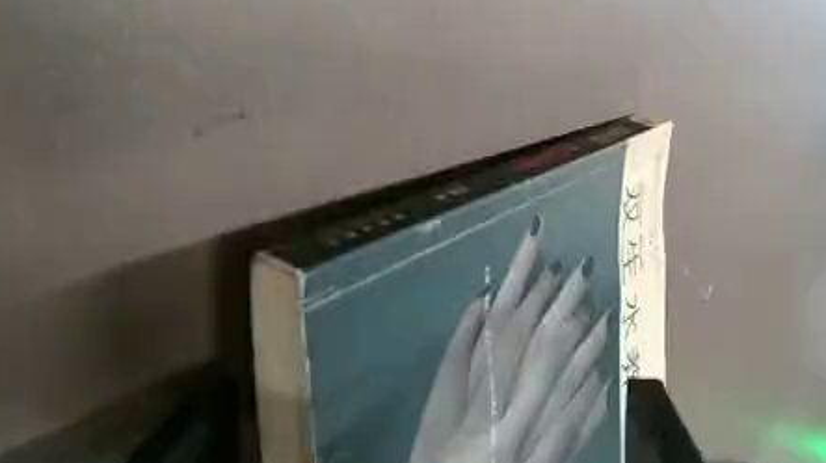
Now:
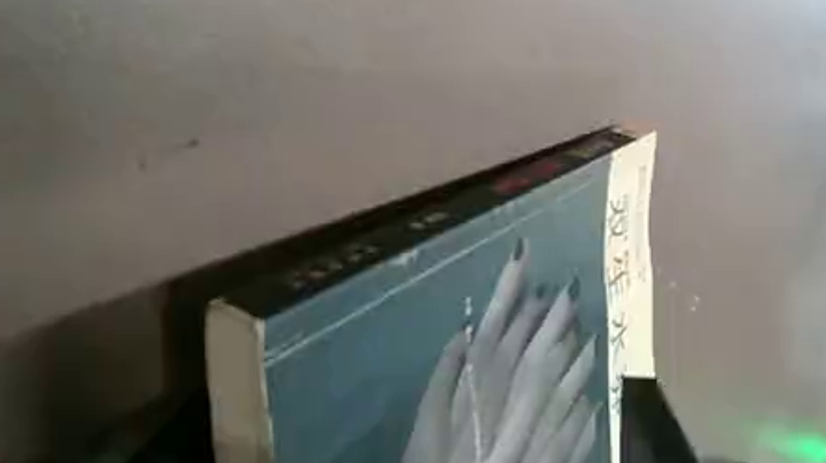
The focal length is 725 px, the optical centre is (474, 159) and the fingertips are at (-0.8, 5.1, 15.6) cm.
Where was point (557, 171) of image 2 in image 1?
[574, 155]
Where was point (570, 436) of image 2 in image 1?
[581, 407]
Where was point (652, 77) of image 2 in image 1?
[670, 71]
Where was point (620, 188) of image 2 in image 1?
[635, 175]
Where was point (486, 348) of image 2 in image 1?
[503, 316]
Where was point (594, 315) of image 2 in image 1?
[607, 293]
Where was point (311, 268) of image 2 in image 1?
[345, 229]
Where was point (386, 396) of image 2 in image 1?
[411, 351]
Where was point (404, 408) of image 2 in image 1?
[426, 363]
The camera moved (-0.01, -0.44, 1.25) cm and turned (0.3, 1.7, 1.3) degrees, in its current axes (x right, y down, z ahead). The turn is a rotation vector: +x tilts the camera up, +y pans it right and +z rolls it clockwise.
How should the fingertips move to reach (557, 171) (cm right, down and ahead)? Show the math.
In image 1: (574, 155)
Lens distortion: small
Corrected for the turn = (574, 155) rotated by (-0.3, -1.7, -1.3) degrees = (552, 157)
Shift in y = 157 − 171 = -14 px
Pixels from centre = 157 − 159 = -2 px
Depth = (focal length × move down − pixels from centre × move ahead) ÷ shift = (725 × (-0.44) − (-2) × 1.25) ÷ (-14) = (-319 − (-2.5)) ÷ (-14) = -316.5 ÷ (-14) = 22.6 cm
Right of the camera = (x − centre x) × depth ÷ focal length = (557 − 474) × 22.6 ÷ 725 = 2.6 cm
Down from the camera = (y − centre y) × depth ÷ focal length = (171 − 159) × 22.6 ÷ 725 = 0.4 cm
From the fingertips = (right, down, depth) − fingertips = (2.6, 0.4, 22.6) − (-0.8, 5.1, 15.6) = (3.4, -4.7, 7.0) cm
Between the fingers? no
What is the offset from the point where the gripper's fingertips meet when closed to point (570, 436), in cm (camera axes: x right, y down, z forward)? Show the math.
In image 1: (581, 407)
Lens distortion: small
Corrected for the turn = (581, 407) rotated by (-0.3, -1.7, -1.3) degrees = (565, 408)
Shift in y = 408 − 436 = -28 px
Pixels from centre = 408 − 159 = 249 px
Depth = (focal length × move down − pixels from centre × move ahead) ÷ shift = (725 × (-0.44) − 249 × 1.25) ÷ (-28) = (-319 − 311.25) ÷ (-28) = -630.25 ÷ (-28) = 22.5 cm
Right of the camera = (x − centre x) × depth ÷ focal length = (570 − 474) × 22.5 ÷ 725 = 3.0 cm
Down from the camera = (y − centre y) × depth ÷ focal length = (436 − 159) × 22.5 ÷ 725 = 8.6 cm
From the fingertips = (right, down, depth) − fingertips = (3.0, 8.6, 22.5) − (-0.8, 5.1, 15.6) = (3.8, 3.5, 6.9) cm
Between the fingers? no
